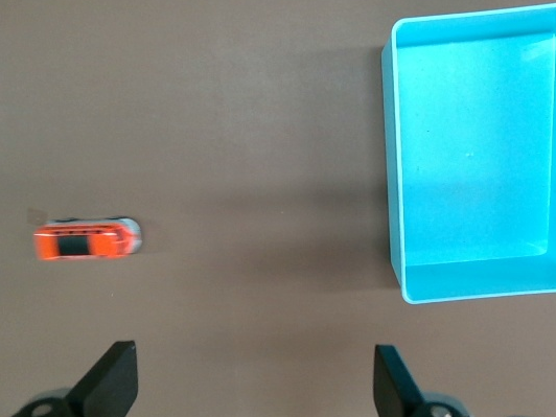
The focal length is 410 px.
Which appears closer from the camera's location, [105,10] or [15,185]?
[105,10]

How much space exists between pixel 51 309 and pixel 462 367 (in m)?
0.620

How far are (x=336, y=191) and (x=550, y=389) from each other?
1.466 feet

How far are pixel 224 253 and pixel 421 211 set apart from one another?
28.3cm

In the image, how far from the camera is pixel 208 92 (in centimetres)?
53.6

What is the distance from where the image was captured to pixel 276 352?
23.76 inches

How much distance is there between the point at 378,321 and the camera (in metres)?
0.588

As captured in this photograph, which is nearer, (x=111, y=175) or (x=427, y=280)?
(x=427, y=280)

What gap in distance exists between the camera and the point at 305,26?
515 millimetres

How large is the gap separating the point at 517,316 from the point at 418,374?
16.8cm

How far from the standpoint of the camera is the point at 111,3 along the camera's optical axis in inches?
20.44

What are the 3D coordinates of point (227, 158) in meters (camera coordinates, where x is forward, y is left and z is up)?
(0.551, 0.069, 0.068)

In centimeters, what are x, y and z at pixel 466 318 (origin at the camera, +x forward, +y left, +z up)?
(58.1, -27.5, -16.0)

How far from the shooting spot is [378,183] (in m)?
0.549

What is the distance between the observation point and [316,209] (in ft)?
1.836

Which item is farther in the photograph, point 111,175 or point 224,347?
point 224,347

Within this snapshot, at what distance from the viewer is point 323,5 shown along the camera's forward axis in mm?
509

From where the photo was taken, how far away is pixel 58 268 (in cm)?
59.2

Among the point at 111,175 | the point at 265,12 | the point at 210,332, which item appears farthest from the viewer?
the point at 210,332

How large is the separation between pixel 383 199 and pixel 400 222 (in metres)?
0.095

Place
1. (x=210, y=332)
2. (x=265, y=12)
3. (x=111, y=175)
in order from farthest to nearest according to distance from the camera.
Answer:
(x=210, y=332), (x=111, y=175), (x=265, y=12)

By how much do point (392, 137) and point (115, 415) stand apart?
16.84 inches

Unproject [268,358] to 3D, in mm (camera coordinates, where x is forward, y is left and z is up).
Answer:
(606, 15, -226)
